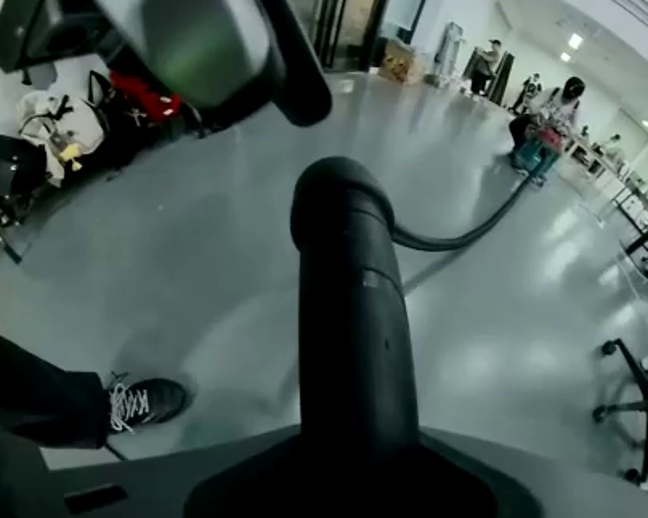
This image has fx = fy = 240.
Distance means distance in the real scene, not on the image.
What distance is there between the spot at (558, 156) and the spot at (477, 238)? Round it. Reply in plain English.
The Euclidean distance from the spot at (558, 156) to the spot at (477, 238) measures 159 cm.
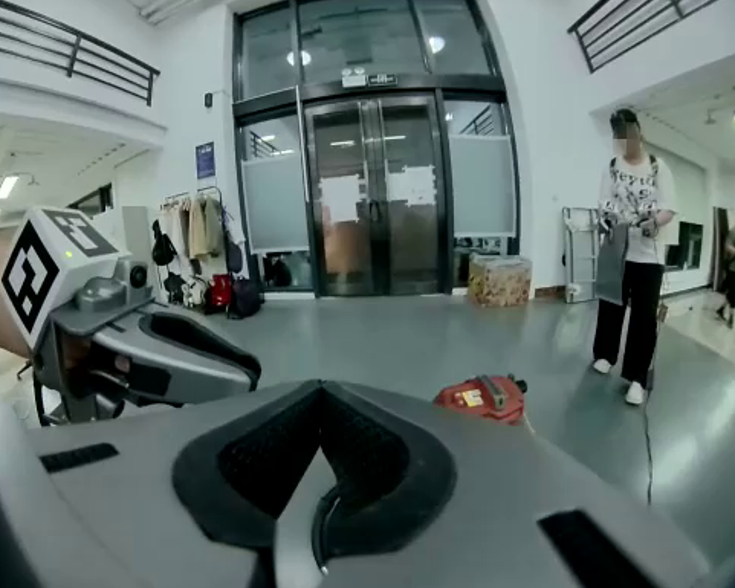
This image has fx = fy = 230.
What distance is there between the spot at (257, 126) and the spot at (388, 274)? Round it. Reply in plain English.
The Euclidean distance from the spot at (257, 126) to the spot at (388, 274) measures 267 cm.
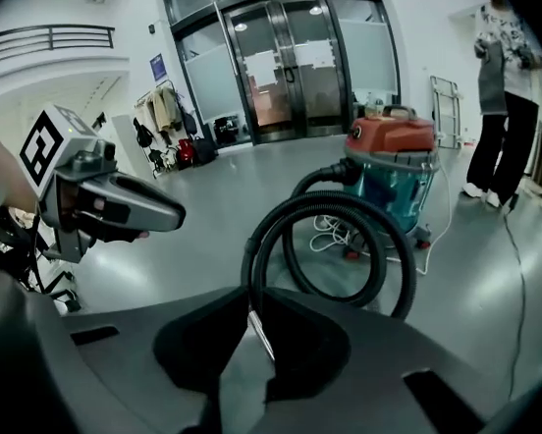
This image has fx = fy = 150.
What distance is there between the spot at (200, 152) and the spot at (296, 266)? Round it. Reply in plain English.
The Euclidean distance from the spot at (200, 152) to the spot at (296, 266) measures 239 cm.
